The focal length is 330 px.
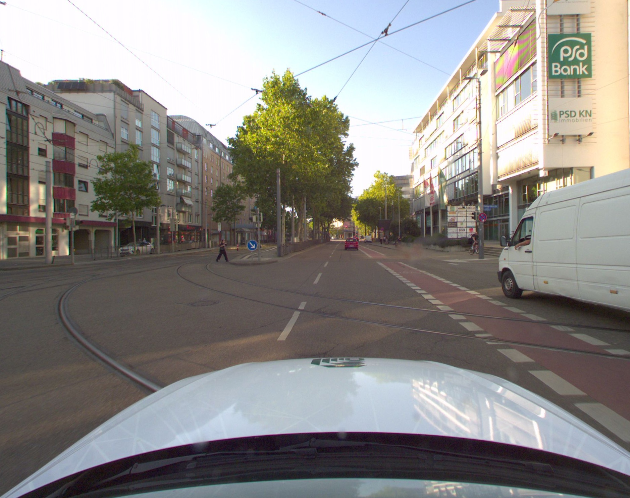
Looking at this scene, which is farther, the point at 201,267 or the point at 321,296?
the point at 201,267

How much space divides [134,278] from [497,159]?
3619 cm

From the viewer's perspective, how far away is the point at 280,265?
18090 mm

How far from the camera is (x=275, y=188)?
27383mm

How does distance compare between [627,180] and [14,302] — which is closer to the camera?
[627,180]

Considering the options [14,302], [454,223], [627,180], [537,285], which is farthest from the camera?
[454,223]

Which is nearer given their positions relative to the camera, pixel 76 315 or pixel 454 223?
pixel 76 315

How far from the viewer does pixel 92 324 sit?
6402mm

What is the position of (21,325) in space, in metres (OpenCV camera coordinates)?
(-5.39, 1.38, 6.42)

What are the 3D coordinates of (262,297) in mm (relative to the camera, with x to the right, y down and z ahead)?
(-1353, 1238, 8737)

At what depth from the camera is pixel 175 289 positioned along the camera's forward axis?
10.3 meters

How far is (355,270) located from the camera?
14819 mm

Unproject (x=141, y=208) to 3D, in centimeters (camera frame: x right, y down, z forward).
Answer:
(-1470, -347, 2856)

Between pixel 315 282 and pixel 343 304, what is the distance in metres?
3.71

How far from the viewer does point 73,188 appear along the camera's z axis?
124ft

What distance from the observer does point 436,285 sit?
392 inches

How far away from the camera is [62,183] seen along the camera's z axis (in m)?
35.7

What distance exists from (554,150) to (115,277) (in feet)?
105

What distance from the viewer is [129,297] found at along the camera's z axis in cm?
916

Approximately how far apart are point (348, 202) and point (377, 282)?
66463mm

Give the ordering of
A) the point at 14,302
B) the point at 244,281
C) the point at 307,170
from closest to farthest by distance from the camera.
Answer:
the point at 14,302
the point at 244,281
the point at 307,170

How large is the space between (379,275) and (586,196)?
7861 millimetres

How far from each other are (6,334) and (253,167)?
2157 centimetres
